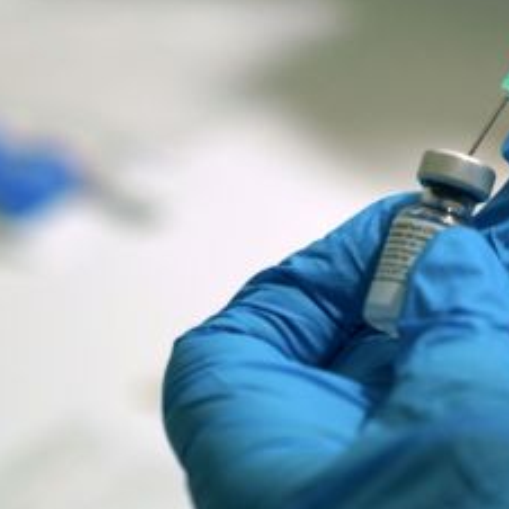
Determine whether the vaccine vial or the blue object on table seen at 5,172 is closer to the camera. -> The vaccine vial
What is the length of the vaccine vial at its widest or tallest, whichever is longer, in m? -> Approx. 0.035 metres
